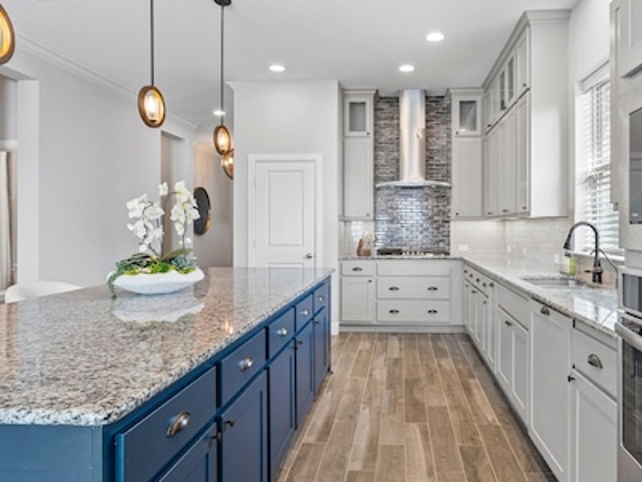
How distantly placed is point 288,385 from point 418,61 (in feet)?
11.8

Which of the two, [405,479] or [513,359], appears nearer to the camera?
[405,479]

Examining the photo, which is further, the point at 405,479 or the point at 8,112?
the point at 8,112

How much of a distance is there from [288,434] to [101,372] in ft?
5.19

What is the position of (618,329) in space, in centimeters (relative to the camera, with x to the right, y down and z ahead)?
(82, 24, 117)

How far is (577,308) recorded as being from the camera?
174 cm

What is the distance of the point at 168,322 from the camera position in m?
1.71

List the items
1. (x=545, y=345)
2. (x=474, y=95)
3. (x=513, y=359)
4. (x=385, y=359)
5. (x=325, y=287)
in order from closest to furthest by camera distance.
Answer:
1. (x=545, y=345)
2. (x=513, y=359)
3. (x=325, y=287)
4. (x=385, y=359)
5. (x=474, y=95)

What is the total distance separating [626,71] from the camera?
1.12 meters

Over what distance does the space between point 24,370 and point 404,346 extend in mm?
4064

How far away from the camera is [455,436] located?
270 cm

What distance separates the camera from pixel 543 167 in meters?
3.43

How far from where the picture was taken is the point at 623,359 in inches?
46.0

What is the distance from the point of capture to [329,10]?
143 inches

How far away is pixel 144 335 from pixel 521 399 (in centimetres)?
214

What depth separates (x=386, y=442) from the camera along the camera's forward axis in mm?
2669

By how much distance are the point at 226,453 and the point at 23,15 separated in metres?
4.16

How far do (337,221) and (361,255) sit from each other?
23.6 inches

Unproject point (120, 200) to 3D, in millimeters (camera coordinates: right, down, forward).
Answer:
(-2470, -508, 6214)

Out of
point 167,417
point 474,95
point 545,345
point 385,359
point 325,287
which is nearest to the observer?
point 167,417

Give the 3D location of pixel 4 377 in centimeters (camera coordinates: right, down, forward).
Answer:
(-68, 30, 111)

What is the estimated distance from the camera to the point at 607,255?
8.59ft
